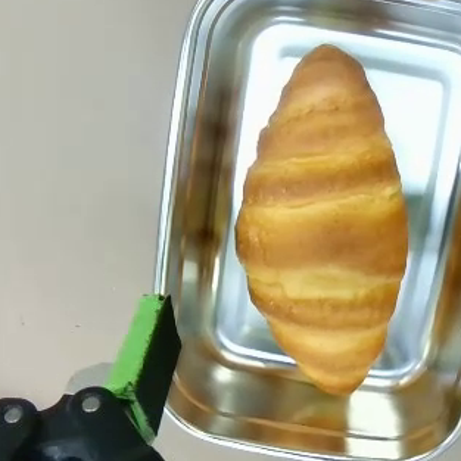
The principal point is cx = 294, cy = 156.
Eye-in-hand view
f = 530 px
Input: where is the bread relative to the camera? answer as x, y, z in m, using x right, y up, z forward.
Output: (0.009, -0.027, 0.184)
